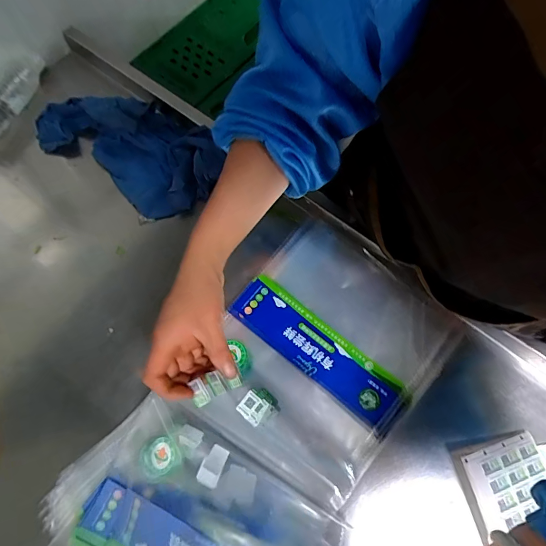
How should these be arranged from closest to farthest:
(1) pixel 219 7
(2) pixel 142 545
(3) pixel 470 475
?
(2) pixel 142 545, (3) pixel 470 475, (1) pixel 219 7

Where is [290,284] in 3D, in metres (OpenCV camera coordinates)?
(0.026, 0.017, 0.539)

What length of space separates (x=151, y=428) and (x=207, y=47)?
80.8 cm

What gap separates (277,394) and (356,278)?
199mm

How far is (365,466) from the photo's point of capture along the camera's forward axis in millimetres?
455

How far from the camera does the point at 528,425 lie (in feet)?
1.564

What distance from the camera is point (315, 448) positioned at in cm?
46.5

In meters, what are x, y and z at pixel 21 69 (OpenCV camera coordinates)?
(-0.415, -0.336, 0.607)

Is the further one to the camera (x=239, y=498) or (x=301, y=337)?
(x=301, y=337)

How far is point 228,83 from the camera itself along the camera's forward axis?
31.69 inches

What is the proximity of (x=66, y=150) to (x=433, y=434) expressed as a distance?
689 millimetres

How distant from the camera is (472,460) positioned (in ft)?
1.477

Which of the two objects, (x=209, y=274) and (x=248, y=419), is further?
(x=248, y=419)

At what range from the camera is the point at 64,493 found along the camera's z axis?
0.441 metres

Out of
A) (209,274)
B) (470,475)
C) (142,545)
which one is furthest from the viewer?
(470,475)

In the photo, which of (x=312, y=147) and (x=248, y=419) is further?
(x=248, y=419)

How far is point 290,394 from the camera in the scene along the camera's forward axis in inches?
19.11

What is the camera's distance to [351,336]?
511 mm

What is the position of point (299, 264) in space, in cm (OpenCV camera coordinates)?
(3.9, -1.2, 54.7)

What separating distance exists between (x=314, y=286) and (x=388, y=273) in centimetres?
11.0

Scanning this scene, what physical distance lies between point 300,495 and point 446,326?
0.288 metres

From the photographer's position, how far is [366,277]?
0.540 m

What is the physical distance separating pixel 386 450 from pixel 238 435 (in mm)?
186
